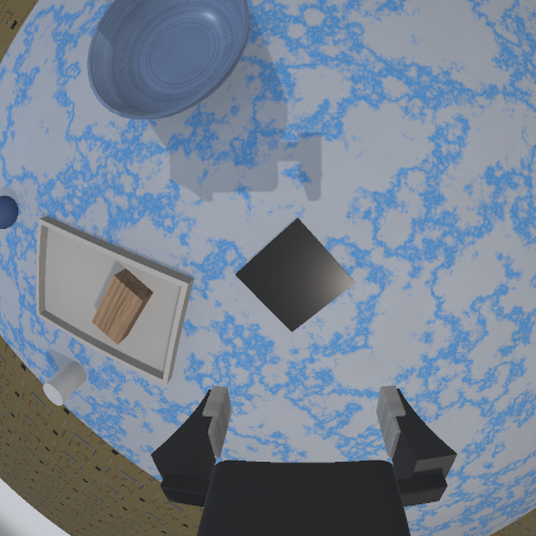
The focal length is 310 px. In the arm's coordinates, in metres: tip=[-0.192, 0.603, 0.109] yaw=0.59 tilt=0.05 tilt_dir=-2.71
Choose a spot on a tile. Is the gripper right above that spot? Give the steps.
Tile: at (295, 275)
Where the gripper would land: (312, 277)
Offset right in the image ≈ -0.015 m
Offset up in the image ≈ 0.001 m
Image right, in the arm's axes = (cos(yaw), sin(yaw)) = (cos(0.59), sin(0.59)) = (0.831, 0.556)
Image up, in the arm's axes = (-sin(yaw), cos(yaw)) = (-0.556, 0.831)
Move = offset right * image right + offset up * image up = -0.015 * (0.831, 0.556) + 0.001 * (-0.556, 0.831) = (-0.013, -0.008) m
Target = tip + move = (-0.192, 0.603) + (-0.013, -0.008) = (-0.205, 0.595) m
Length of the move = sqrt((-0.013)^2 + (-0.008)^2) = 0.015 m
Lined up (within 0.02 m)? 0.015 < 0.02, so yes
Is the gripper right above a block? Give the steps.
Block: at (121, 306)
Where the gripper would land: (312, 277)
Offset right in the image ≈ -0.180 m
Offset up in the image ≈ -0.023 m
Image right, in the arm's axes = (cos(yaw), sin(yaw)) = (cos(0.59), sin(0.59)) = (0.831, 0.556)
Image up, in the arm's axes = (-sin(yaw), cos(yaw)) = (-0.556, 0.831)
Move = offset right * image right + offset up * image up = -0.180 * (0.831, 0.556) + (-0.023) * (-0.556, 0.831) = (-0.137, -0.119) m
Target = tip + move = (-0.192, 0.603) + (-0.137, -0.119) = (-0.329, 0.484) m
Length of the move = sqrt((-0.137)^2 + (-0.119)^2) = 0.181 m
Lined up (within 0.02 m)? 0.181 >= 0.02, so no
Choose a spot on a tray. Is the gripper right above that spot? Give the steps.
Tray: at (84, 284)
Where the gripper would land: (312, 277)
Offset right in the image ≈ -0.244 m
Offset up in the image ≈ -0.009 m
Image right, in the arm's axes = (cos(yaw), sin(yaw)) = (cos(0.59), sin(0.59)) = (0.831, 0.556)
Image up, in the arm's axes = (-sin(yaw), cos(yaw)) = (-0.556, 0.831)
Move = offset right * image right + offset up * image up = -0.244 * (0.831, 0.556) + (-0.009) * (-0.556, 0.831) = (-0.198, -0.143) m
Target = tip + move = (-0.192, 0.603) + (-0.198, -0.143) = (-0.390, 0.460) m
Length of the move = sqrt((-0.198)^2 + (-0.143)^2) = 0.244 m
Lined up (within 0.02 m)? 0.244 >= 0.02, so no
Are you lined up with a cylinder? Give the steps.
Cylinder: at (65, 383)
Where the gripper would land: (312, 277)
Offset right in the image ≈ -0.293 m
Offset up in the image ≈ -0.124 m
Image right, in the arm's axes = (cos(yaw), sin(yaw)) = (cos(0.59), sin(0.59)) = (0.831, 0.556)
Image up, in the arm's axes = (-sin(yaw), cos(yaw)) = (-0.556, 0.831)
Move = offset right * image right + offset up * image up = -0.293 * (0.831, 0.556) + (-0.124) * (-0.556, 0.831) = (-0.175, -0.266) m
Target = tip + move = (-0.192, 0.603) + (-0.175, -0.266) = (-0.367, 0.337) m
Length of the move = sqrt((-0.175)^2 + (-0.266)^2) = 0.318 m
Lined up (within 0.02 m)? 0.318 >= 0.02, so no
